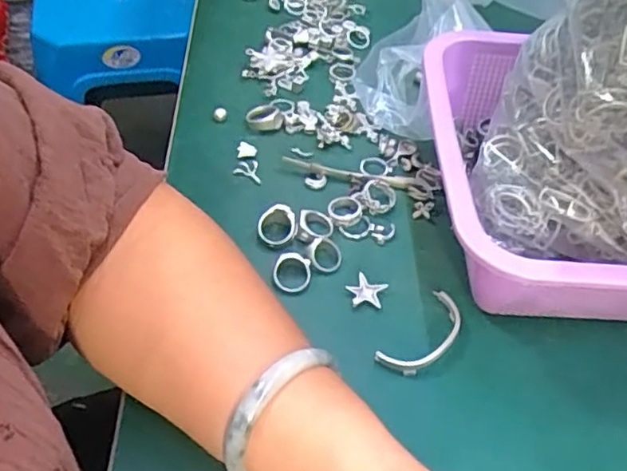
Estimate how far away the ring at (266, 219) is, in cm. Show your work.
Opposite edges: (278, 203), (277, 247)
Actual span ≈ 2.9 cm
Apparent span = √((278 − 277)² + (247 − 203)²) = 44 px
Focal length ≈ 630 px
Distance from the camera = focal length × actual span ÷ apparent span = 630 × 2.9 ÷ 44 = 41.5 cm
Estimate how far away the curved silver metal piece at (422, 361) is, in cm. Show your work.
Opposite edges: (453, 300), (387, 368)
Actual span ≈ 5.5 cm
Apparent span = √((453 − 387)² + (368 − 300)²) = 95 px
Distance from the camera = focal length × actual span ÷ apparent span = 630 × 5.5 ÷ 95 = 36.5 cm
